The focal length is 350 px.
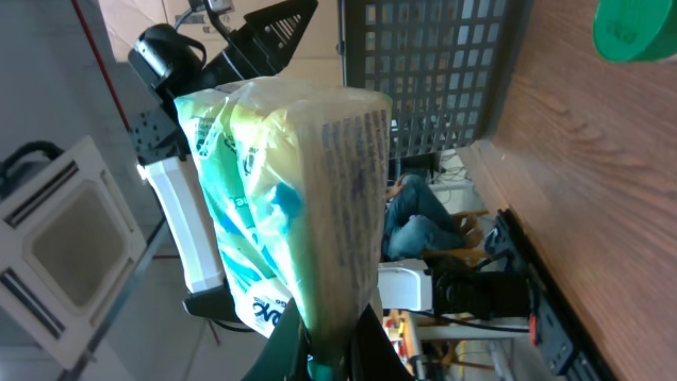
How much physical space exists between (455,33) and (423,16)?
2.35 inches

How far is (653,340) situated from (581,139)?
0.204 meters

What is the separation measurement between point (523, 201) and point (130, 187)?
4.235 metres

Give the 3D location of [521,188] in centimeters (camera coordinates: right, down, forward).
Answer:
(27.5, -0.2, 52.0)

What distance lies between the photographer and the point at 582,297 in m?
0.390

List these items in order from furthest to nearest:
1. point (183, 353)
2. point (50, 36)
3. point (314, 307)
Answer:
point (183, 353) > point (50, 36) > point (314, 307)

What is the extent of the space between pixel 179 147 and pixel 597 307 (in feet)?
1.685

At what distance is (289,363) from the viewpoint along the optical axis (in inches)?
2.38

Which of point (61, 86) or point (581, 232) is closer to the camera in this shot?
point (581, 232)

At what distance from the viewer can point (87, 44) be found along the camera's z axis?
3.280m

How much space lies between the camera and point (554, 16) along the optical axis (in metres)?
0.427

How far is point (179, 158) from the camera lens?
17.08 inches

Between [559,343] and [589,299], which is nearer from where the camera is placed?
[589,299]

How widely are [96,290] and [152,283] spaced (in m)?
1.727

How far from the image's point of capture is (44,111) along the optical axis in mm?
2854

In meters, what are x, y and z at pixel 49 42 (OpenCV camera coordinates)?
(-2.473, -1.271, 2.900)

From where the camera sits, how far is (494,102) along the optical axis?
596 mm

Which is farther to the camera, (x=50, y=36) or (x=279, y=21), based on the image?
(x=50, y=36)

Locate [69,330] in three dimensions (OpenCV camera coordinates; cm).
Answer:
(-164.9, 85.9, 208.6)

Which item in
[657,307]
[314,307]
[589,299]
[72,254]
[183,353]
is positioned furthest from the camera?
[183,353]

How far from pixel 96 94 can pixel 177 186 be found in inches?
150.65

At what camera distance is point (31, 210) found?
1.796 meters

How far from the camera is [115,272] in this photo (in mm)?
2519
